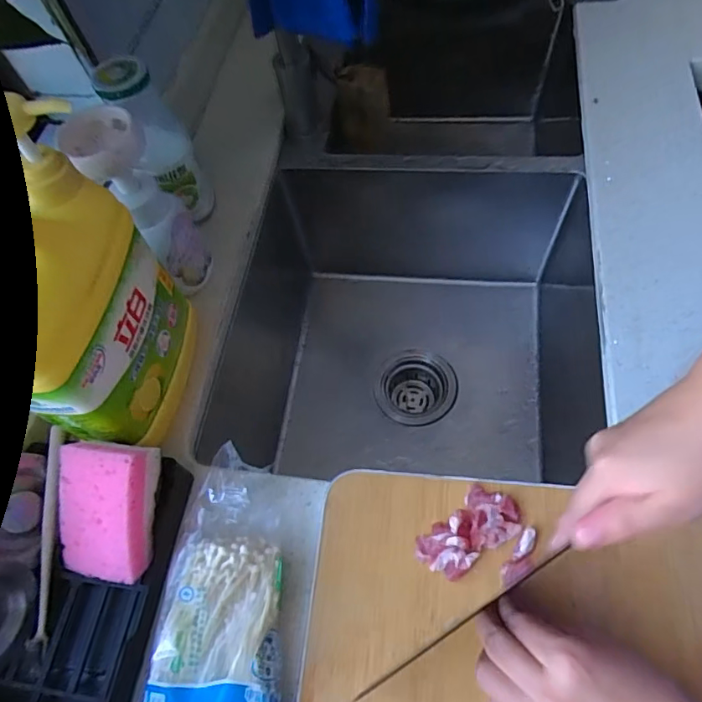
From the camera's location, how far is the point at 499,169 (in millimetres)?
585

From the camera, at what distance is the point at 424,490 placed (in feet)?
1.298

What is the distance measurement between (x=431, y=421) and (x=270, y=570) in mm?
343

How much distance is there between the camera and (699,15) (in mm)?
656

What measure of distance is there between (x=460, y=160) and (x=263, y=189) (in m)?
0.228

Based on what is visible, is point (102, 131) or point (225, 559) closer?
point (225, 559)

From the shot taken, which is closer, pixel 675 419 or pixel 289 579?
pixel 675 419

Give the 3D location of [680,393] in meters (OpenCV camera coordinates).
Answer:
(0.183, 0.024, 0.288)

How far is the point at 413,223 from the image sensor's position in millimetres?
671

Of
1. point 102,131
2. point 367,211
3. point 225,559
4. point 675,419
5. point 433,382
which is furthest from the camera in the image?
point 433,382

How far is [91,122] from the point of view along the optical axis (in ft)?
1.306

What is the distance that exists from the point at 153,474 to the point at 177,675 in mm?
129

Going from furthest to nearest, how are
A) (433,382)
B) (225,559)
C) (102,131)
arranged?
1. (433,382)
2. (102,131)
3. (225,559)

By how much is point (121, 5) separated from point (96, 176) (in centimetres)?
69.6

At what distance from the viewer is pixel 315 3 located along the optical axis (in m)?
0.415

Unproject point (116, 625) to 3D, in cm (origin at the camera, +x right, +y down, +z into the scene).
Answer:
(-17.7, 20.7, 39.1)

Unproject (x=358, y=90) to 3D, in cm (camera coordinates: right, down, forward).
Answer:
(0.9, -33.0, 65.4)

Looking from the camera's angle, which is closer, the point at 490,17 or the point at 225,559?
the point at 225,559

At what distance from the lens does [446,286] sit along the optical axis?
0.754 m

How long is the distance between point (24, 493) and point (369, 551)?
0.866 feet

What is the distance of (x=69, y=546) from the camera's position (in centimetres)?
37.5

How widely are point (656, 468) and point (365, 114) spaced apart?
0.579 meters

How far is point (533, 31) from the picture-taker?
0.724 m
